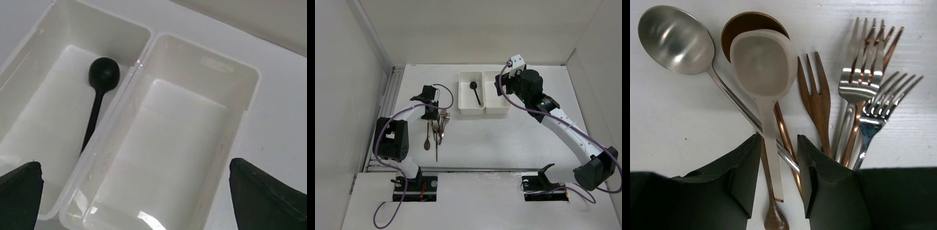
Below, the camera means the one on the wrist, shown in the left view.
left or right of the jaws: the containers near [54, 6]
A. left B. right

A

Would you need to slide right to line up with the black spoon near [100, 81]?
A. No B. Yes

A

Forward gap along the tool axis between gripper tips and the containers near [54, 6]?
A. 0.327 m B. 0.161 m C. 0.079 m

A

